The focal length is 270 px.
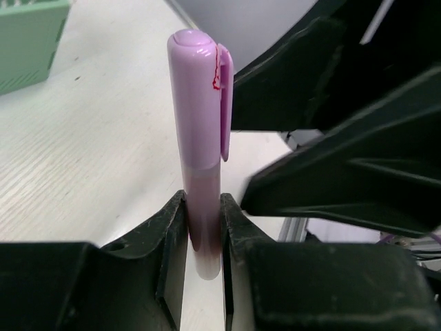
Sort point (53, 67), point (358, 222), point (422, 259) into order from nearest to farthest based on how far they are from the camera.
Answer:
point (358, 222), point (53, 67), point (422, 259)

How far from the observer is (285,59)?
11.8cm

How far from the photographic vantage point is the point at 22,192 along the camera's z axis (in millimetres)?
198

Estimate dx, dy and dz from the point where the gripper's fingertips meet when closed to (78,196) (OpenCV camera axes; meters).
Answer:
(-0.107, 0.006, 0.072)

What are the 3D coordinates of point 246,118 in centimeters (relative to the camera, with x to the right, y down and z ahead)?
(1.5, -2.4, 13.0)

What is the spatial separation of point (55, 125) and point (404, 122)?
24.3 centimetres

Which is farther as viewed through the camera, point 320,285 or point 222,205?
point 222,205

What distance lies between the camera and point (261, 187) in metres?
0.08

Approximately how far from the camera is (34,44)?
0.18m

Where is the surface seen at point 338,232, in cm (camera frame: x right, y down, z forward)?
(21.1, 10.9, 46.1)

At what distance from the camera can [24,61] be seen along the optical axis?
19.0 cm

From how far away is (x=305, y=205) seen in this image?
0.269 feet

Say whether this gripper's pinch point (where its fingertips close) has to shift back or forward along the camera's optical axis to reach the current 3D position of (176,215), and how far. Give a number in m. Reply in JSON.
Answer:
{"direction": "back", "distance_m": 0.044}

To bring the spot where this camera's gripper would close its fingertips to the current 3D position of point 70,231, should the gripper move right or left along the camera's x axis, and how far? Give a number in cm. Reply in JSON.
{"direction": "left", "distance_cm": 10.8}

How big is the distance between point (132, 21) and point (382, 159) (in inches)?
12.91

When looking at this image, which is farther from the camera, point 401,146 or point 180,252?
point 180,252

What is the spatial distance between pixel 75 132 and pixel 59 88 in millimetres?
42

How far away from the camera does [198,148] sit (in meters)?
0.09

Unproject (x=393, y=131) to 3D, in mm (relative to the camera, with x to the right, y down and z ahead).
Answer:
(49, -10, 73)

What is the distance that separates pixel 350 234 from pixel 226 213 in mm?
459

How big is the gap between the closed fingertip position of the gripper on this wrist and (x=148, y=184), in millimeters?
130

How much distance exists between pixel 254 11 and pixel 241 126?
1.124 feet

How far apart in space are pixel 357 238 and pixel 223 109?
0.51 m

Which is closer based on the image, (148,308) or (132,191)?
(148,308)

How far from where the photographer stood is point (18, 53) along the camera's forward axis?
17.8 cm

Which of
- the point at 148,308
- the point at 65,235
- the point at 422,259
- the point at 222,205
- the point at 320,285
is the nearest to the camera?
the point at 320,285

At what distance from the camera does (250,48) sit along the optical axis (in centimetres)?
43.4
